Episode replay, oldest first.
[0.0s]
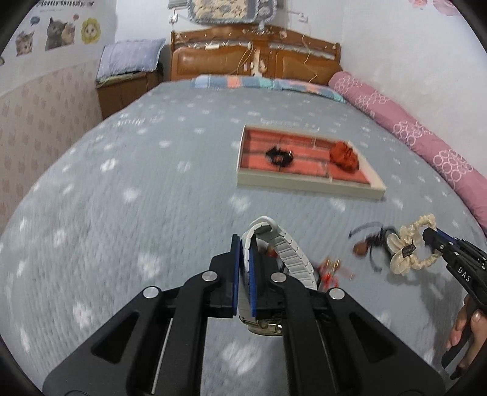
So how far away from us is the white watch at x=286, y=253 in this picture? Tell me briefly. Somewhere near 12.4 centimeters.
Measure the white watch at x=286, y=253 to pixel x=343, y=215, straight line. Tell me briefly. Looks like 24.1 centimeters.
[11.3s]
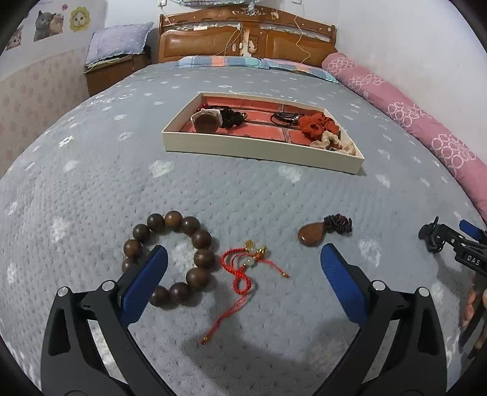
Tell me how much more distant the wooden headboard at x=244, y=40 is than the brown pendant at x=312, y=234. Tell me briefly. 112.4 centimeters behind.
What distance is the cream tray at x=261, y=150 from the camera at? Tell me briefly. Approximately 27.0 centimeters.
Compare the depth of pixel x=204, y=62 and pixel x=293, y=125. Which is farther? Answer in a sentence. The farther one is pixel x=204, y=62.
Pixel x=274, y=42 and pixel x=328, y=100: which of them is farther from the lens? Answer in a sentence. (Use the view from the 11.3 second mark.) The more distant is pixel x=274, y=42.
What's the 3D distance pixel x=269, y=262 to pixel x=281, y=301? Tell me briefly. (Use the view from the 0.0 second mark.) About 2.8 centimeters.
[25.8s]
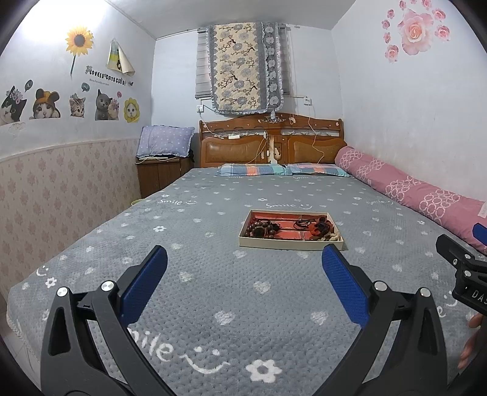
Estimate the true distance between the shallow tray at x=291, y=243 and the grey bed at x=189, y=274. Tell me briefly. Around 30.6 centimeters, point to point.
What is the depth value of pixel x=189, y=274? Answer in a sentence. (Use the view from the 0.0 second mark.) Its depth is about 21.2 centimeters.
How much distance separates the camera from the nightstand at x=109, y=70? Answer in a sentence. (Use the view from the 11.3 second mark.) It's 109.9 centimeters away.
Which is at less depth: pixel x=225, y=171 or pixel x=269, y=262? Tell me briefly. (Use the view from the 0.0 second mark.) Closer: pixel x=269, y=262
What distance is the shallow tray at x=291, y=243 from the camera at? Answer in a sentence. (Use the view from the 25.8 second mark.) The depth is 54.1 centimeters.
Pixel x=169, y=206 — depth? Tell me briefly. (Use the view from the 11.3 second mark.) About 20.5 centimeters from the camera.
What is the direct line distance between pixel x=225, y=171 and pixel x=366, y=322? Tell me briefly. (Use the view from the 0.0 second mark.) About 36.3 centimeters.
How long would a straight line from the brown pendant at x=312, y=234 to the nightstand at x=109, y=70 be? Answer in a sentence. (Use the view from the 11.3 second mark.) It comes to 196.3 centimeters.
